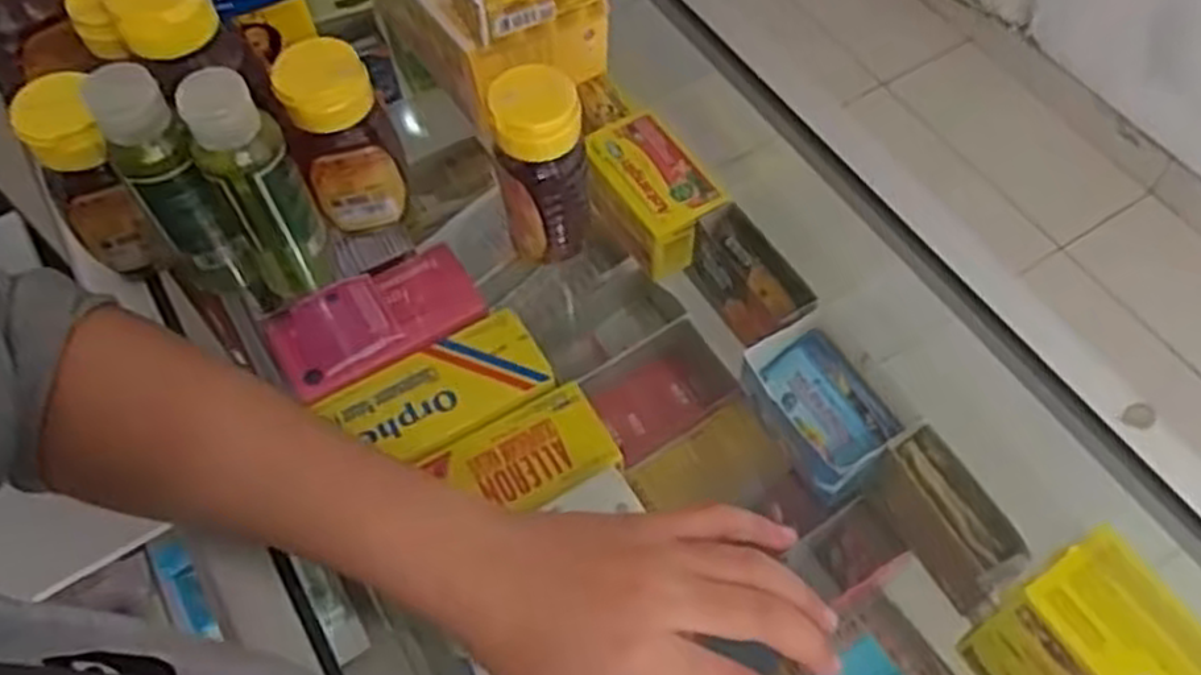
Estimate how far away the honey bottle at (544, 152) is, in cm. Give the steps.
Edge pixels: (529, 64), (556, 262)
Actual span: about 9.4 cm
Apparent span = sqrt((556 - 529)^2 + (262 - 64)^2) = 200 px
Focal length: about 970 px
Depth = focal length * actual span / apparent span = 970 * 9.4 / 200 = 45.6 cm
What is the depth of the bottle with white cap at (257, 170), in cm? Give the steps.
Edge pixels: (195, 70), (323, 288)
Actual span: about 11.1 cm
Apparent span = sqrt((323 - 195)^2 + (288 - 70)^2) = 253 px
Depth = focal length * actual span / apparent span = 970 * 11.1 / 253 = 42.6 cm
